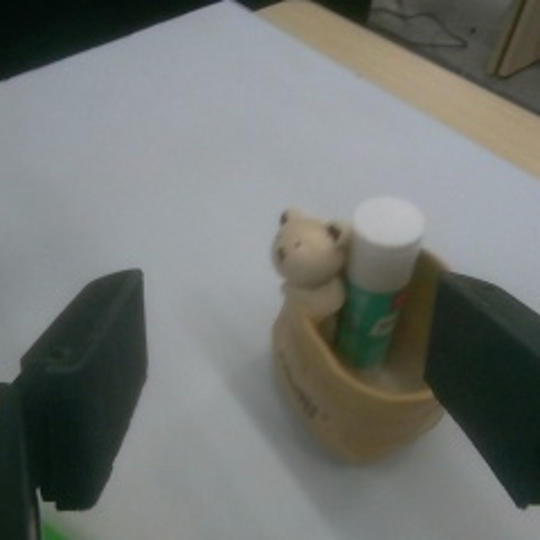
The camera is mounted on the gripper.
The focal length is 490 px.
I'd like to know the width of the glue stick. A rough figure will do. 2 cm
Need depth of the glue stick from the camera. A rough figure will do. 17 cm
